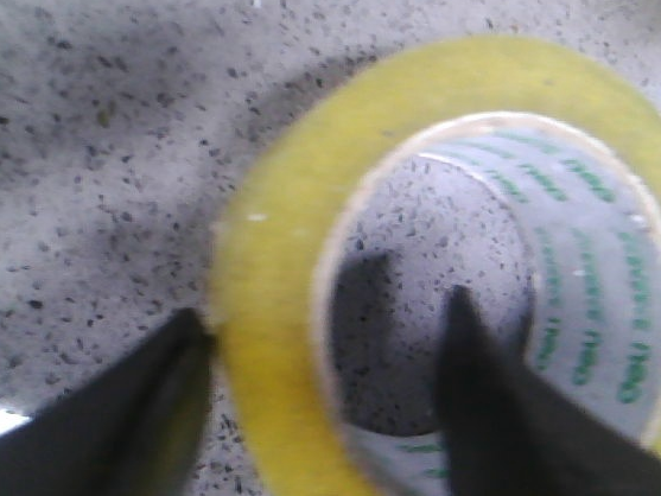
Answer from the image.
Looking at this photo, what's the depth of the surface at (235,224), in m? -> 0.101 m
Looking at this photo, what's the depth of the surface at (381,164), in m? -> 0.103 m
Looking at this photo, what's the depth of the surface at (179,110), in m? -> 0.141 m
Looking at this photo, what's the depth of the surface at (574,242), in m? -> 0.145 m
